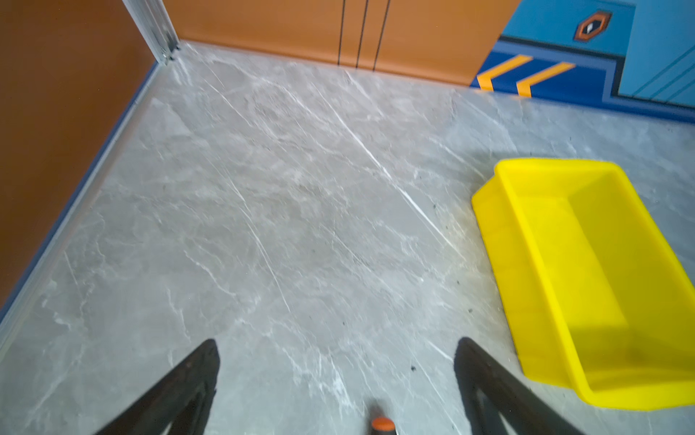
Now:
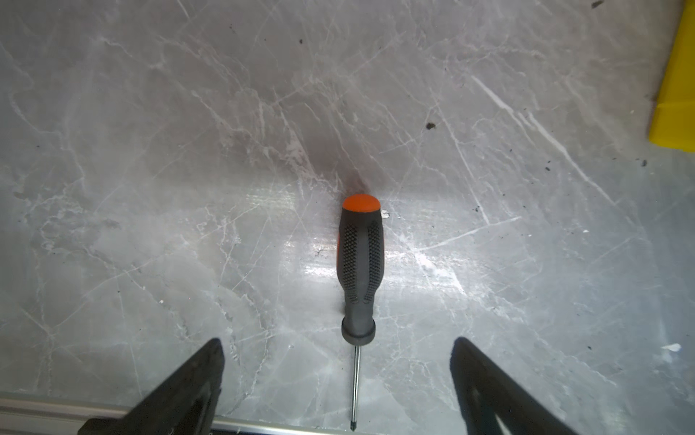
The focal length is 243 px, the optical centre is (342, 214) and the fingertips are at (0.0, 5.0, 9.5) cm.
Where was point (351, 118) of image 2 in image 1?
[370, 364]
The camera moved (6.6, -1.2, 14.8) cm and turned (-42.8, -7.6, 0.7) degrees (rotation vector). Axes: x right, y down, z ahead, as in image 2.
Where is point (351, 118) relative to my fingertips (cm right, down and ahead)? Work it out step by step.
Match in image 1: (370, 364)
Lens distortion: small
Corrected for the turn = (370, 364) rotated by (42.8, 7.6, -0.7) degrees = (399, 166)
Shift in x = 399 - 351 = 48 px
Pixels from centre = 399 - 342 = 57 px
Depth = (focal length * move right - pixels from centre * move ahead) / shift = (243 * 6.6 - 57 * 14.8) / 48 = (1603.8 - 843.6) / 48 = 760.2 / 48 = 15.8 cm
Right of the camera ~ 0.6 cm
Down from the camera ~ -5.8 cm
From the fingertips = (right, down, depth) - fingertips = (0.6, -5.8, 15.8) - (0.0, 5.0, 9.5) = (0.6, -10.8, 6.3) cm
Between the fingers? no
